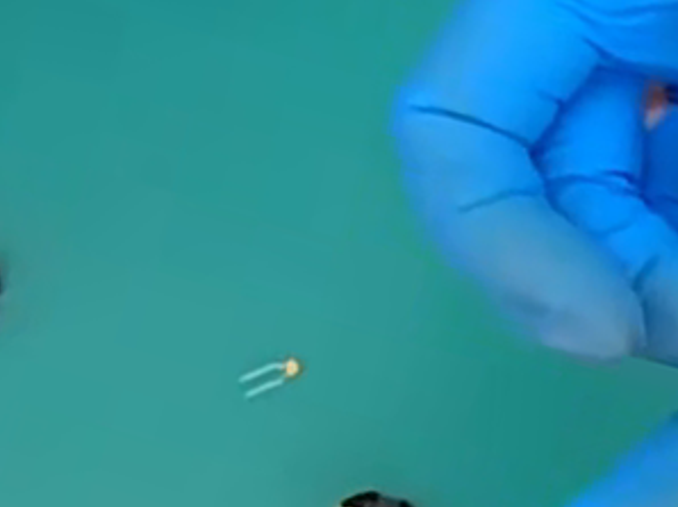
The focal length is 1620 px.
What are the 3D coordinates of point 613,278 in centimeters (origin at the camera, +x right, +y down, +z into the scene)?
(3.6, 0.3, 21.1)

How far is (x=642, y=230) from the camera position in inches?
8.71

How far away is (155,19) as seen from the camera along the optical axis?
550 millimetres

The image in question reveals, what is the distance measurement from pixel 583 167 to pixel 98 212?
330mm

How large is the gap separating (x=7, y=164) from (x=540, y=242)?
351 millimetres

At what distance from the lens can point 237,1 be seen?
553 millimetres

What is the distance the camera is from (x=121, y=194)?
0.538 meters

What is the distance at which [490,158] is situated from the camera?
215 millimetres

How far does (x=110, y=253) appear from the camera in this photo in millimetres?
532

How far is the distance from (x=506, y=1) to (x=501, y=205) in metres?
0.028

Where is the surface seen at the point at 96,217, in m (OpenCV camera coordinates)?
(-0.080, -0.012, 0.536)

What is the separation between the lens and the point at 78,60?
1.788 feet

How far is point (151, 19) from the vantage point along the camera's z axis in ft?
1.804

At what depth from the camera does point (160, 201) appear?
539mm

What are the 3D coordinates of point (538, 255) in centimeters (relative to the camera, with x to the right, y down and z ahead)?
(2.6, 0.0, 20.9)
